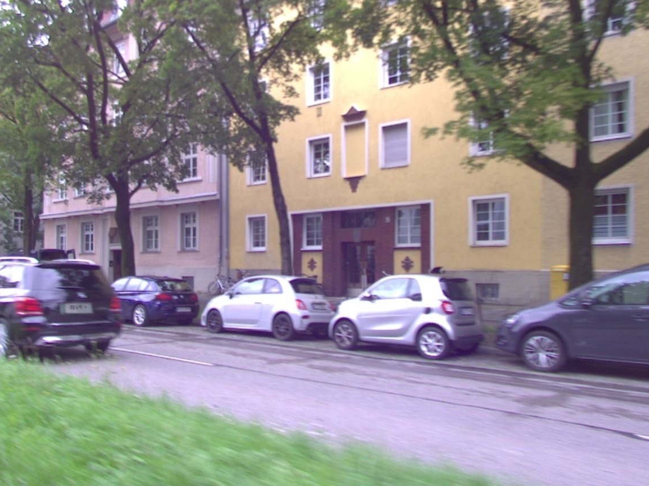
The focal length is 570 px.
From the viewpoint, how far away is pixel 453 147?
20.7m

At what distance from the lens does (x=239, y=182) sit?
27.3 meters

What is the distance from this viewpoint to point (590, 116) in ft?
37.8

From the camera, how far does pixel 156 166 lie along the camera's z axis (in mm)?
24379

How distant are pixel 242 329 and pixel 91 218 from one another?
25.6 metres

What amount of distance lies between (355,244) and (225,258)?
7.10 meters

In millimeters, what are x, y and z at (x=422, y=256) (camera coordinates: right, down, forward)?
(3615, 485, 21417)

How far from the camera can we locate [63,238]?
3779cm

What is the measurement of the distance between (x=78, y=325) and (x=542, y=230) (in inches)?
601

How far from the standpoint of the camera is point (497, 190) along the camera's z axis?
19607 mm

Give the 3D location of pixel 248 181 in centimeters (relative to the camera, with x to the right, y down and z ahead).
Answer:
(-366, -286, 2698)

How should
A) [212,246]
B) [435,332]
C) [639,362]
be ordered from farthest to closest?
[212,246] > [435,332] > [639,362]

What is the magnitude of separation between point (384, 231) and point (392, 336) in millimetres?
11879

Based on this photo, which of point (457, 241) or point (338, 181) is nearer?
point (457, 241)

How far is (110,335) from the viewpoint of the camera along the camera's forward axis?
311 inches

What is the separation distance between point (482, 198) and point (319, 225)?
7.60 metres

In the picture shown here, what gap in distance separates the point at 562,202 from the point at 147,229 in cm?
2220

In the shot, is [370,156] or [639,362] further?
[370,156]

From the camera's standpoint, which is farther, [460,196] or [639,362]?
[460,196]

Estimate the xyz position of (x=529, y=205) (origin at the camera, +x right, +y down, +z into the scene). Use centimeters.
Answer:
(663, -117, 1902)

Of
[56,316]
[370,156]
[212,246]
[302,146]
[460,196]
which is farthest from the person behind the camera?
[212,246]

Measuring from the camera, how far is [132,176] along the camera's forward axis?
72.1 ft

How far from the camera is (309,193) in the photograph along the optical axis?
80.6ft
